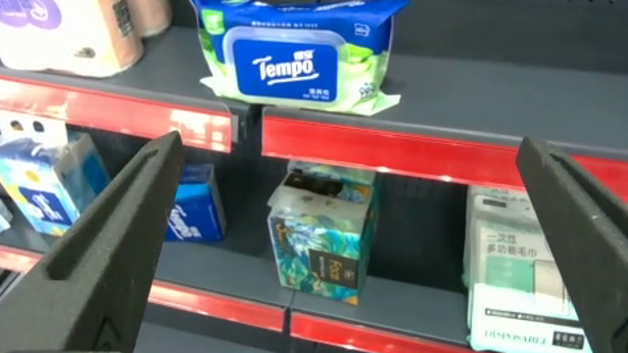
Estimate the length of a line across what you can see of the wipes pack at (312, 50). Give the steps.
Real size ≈ 17.1 cm
Opposite edges: (201, 43), (387, 56)
Size in the image = √((387 - 201)² + (56 - 43)²) = 186 px
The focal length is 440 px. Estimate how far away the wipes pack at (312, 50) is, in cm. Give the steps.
Distance = focal length × real size / size in the image = 440 × 17.1 / 186 = 40.5 cm
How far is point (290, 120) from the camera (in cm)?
41.7
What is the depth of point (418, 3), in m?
0.60
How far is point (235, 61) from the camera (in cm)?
39.5
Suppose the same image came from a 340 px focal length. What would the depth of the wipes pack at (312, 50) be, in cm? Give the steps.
Distance = focal length × real size / size in the image = 340 × 17.1 / 186 = 31.3 cm
